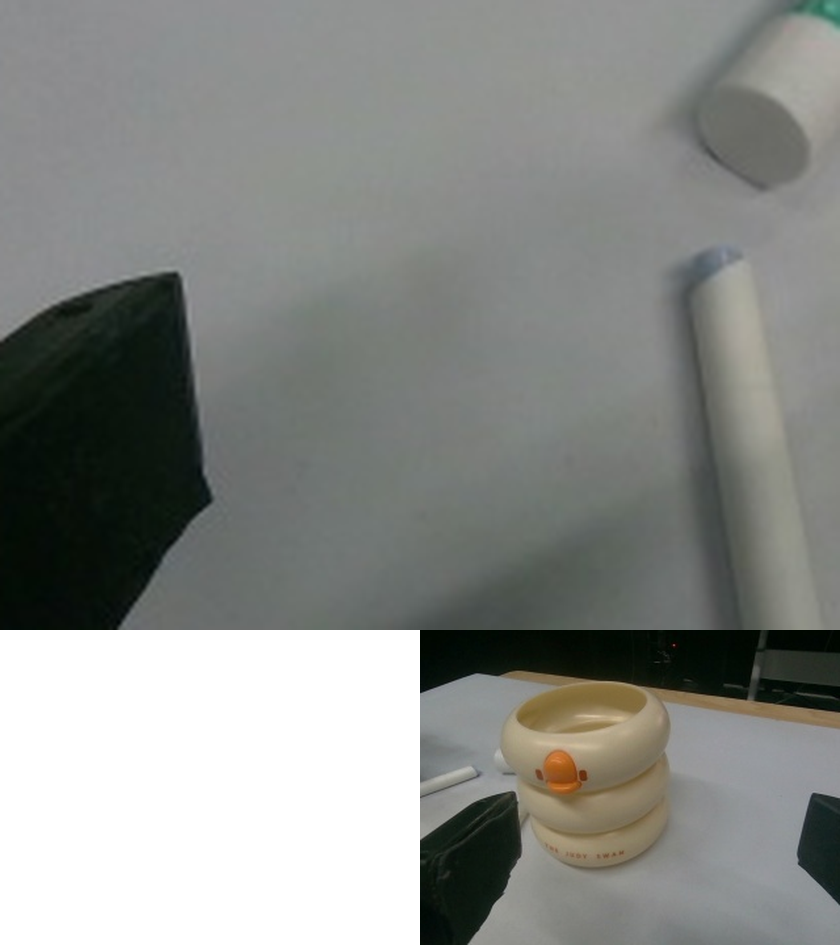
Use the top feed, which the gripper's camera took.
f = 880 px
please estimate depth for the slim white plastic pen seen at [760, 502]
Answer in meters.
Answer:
0.150 m or so.
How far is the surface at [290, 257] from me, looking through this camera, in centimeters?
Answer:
Approximately 17.6 cm.
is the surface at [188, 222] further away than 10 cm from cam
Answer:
Yes
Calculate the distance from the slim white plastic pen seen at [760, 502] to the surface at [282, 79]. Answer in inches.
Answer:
Straight line: 5.1 in.
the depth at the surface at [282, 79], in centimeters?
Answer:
It's 19.4 cm away.
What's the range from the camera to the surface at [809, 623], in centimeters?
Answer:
Close to 14.1 cm.
